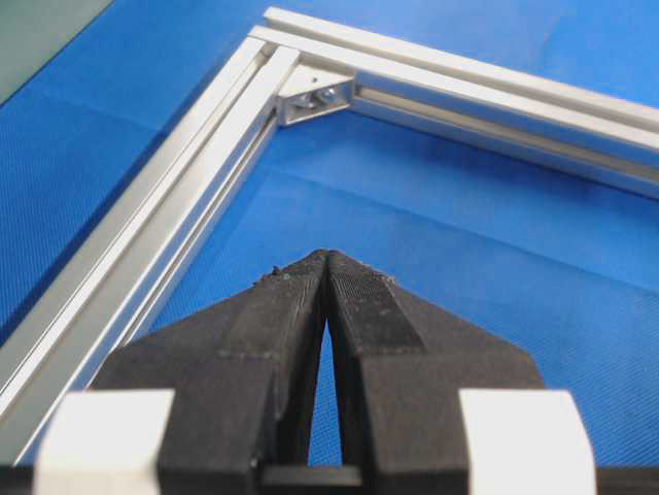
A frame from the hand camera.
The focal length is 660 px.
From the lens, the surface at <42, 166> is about 299 millimetres away.
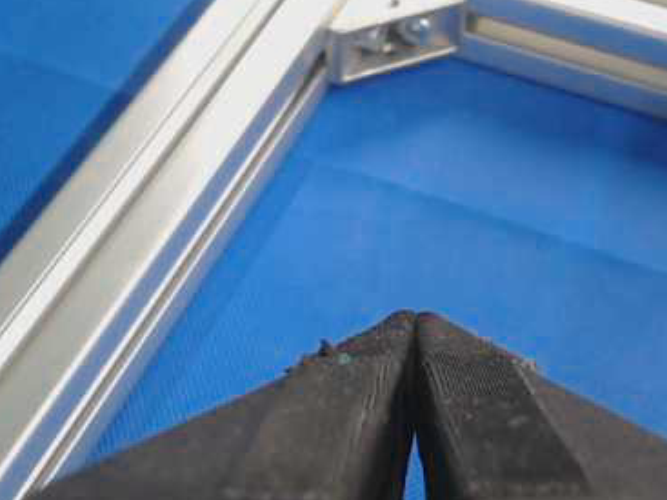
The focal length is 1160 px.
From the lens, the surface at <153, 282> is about 258 millimetres away.
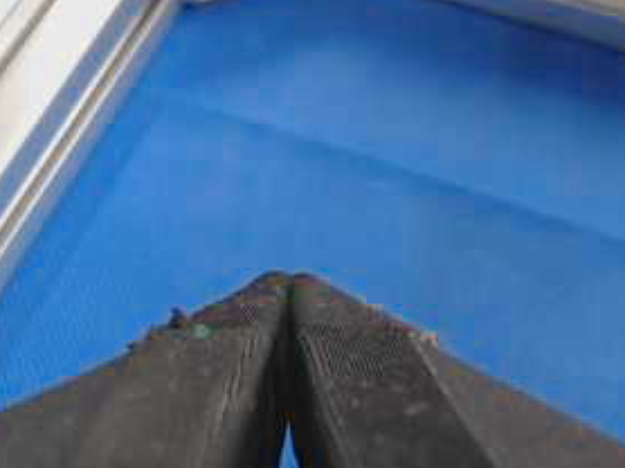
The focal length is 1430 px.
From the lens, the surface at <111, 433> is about 88 millimetres away.
